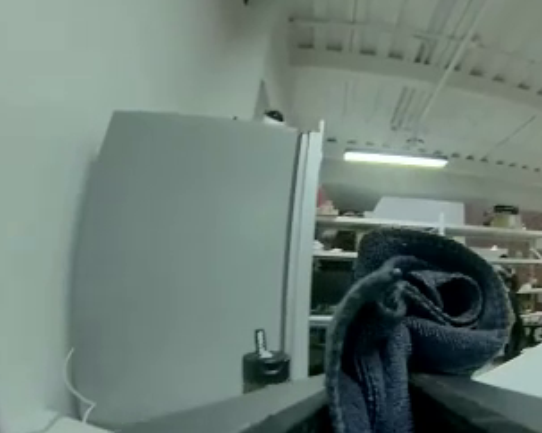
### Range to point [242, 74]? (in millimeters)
1449

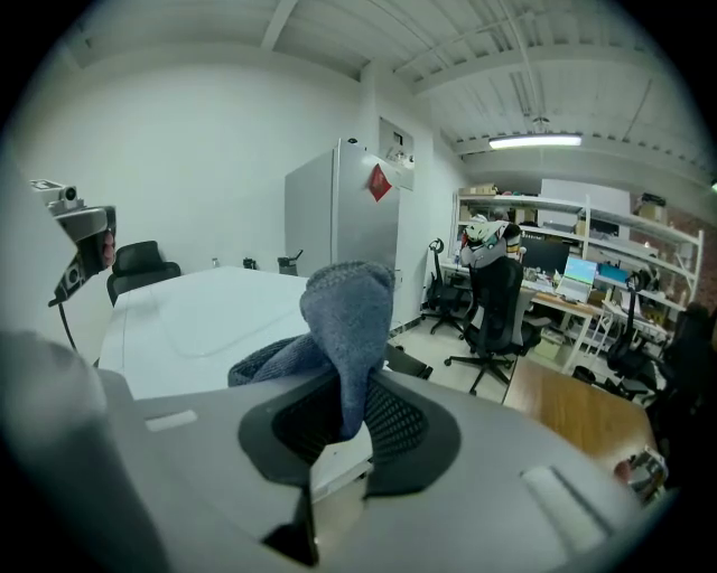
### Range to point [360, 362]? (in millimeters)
86

